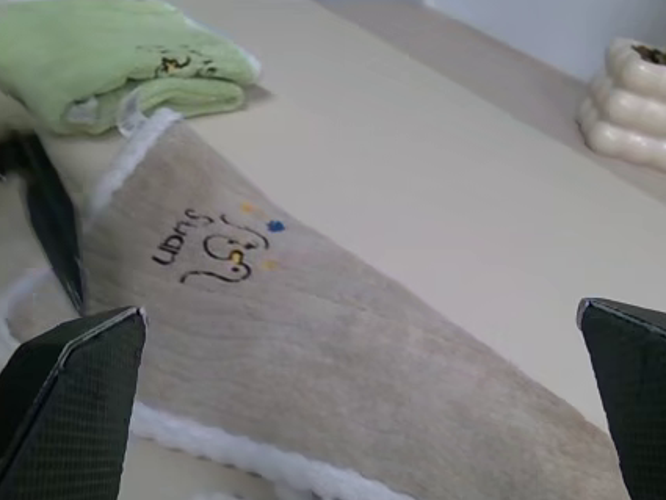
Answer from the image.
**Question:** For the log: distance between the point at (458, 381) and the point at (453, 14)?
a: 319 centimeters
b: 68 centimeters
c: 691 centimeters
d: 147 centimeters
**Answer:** b

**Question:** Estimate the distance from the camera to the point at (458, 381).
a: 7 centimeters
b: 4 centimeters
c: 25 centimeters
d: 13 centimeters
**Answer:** c

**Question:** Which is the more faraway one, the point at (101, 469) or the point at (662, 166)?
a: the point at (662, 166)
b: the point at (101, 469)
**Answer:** a

